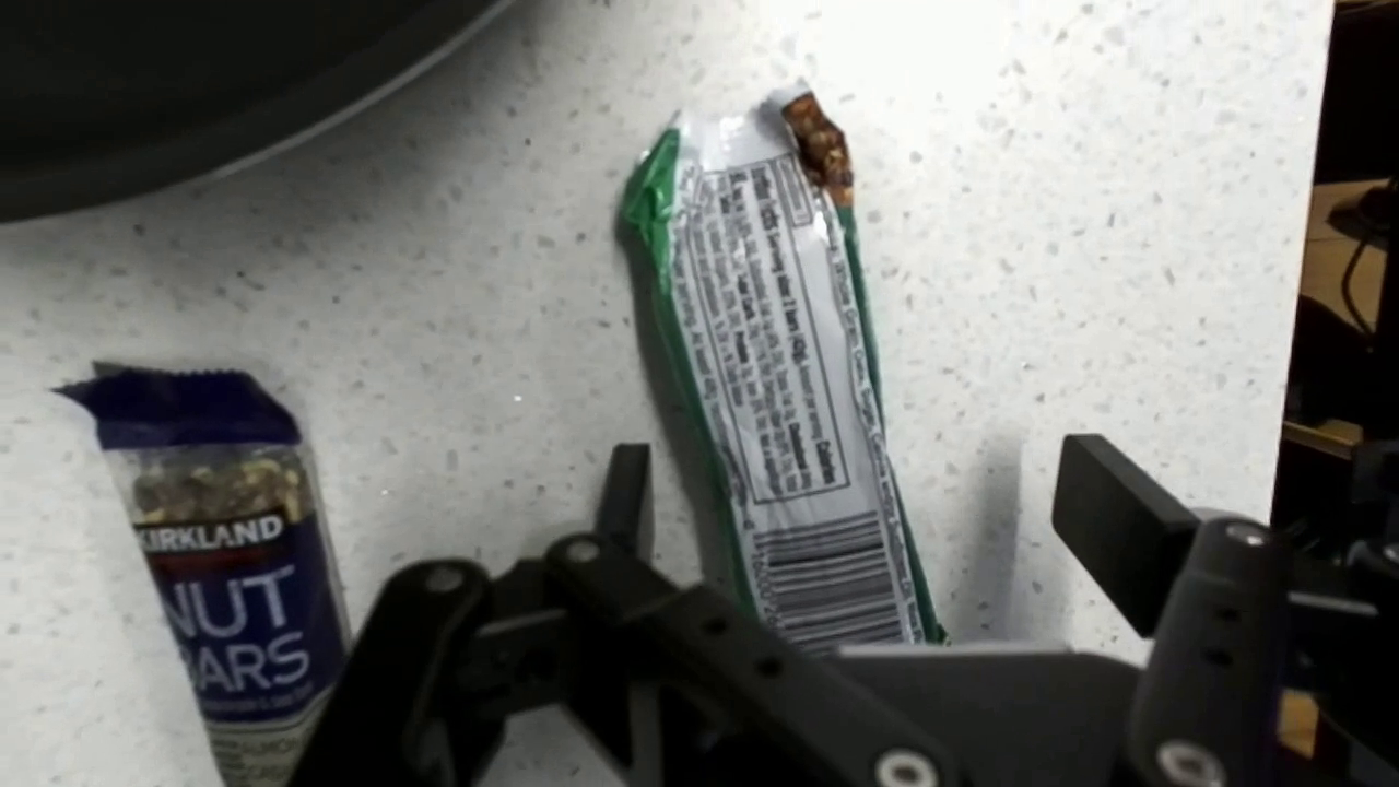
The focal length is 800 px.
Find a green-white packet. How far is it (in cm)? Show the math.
Pixel: (736, 209)
Opposite edges: (685, 400), (875, 362)
Apparent size = √((875 - 685)² + (400 - 362)²) = 194 px
Real size ≈ 3.7 cm
Distance = focal length × real size / apparent size = 800 × 3.7 / 194 = 15.3 cm
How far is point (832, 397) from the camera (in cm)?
15.0
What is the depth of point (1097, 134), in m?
0.164
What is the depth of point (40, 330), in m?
0.167
